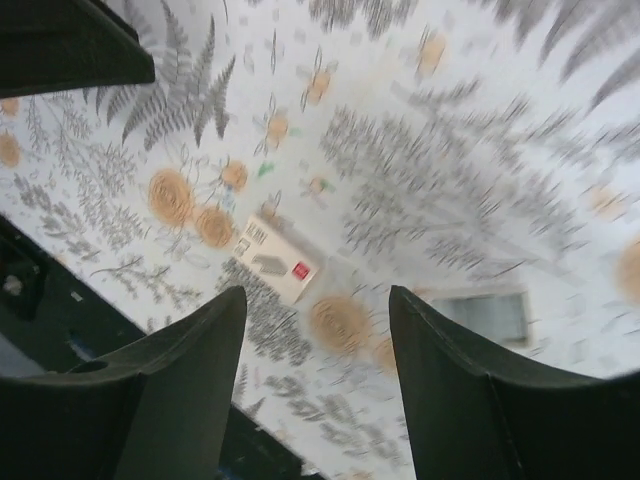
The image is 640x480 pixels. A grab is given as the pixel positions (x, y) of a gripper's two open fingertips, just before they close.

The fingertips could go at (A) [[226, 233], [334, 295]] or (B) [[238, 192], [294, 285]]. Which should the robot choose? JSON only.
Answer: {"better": "A", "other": "finger_hits_object"}

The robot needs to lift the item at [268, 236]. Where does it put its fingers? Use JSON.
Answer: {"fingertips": [[260, 283], [299, 220]]}

